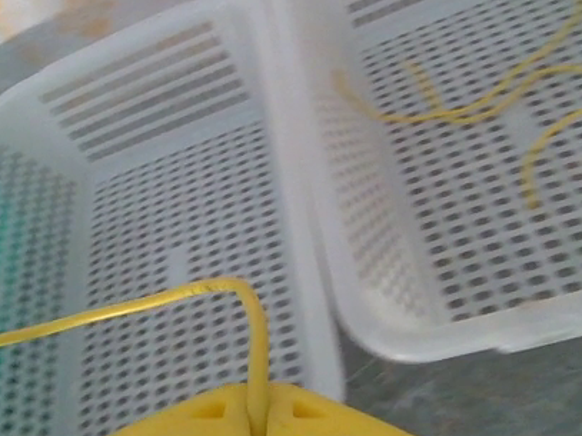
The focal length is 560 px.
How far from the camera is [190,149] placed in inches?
19.33

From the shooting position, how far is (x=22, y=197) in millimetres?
450

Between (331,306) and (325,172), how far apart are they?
7.6 cm

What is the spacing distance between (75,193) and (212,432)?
46.8 cm

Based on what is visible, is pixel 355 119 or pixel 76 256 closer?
pixel 355 119

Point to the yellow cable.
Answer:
(87, 320)

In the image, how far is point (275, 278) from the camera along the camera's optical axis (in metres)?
0.40

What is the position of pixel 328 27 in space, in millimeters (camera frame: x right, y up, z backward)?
(30, 153, -446)

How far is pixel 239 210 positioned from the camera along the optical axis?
0.44 m

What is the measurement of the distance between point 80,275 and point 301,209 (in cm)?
25.2

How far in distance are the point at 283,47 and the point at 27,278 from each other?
0.26m

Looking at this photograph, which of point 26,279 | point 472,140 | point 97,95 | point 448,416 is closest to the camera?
point 448,416

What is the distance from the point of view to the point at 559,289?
0.33 m

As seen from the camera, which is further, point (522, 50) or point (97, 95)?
point (97, 95)

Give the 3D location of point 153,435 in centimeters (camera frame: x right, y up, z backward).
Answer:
(-1.8, -2.8, -7.2)

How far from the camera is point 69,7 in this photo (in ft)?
1.60

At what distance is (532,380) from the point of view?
12.36 inches

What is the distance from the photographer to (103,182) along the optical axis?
0.51m
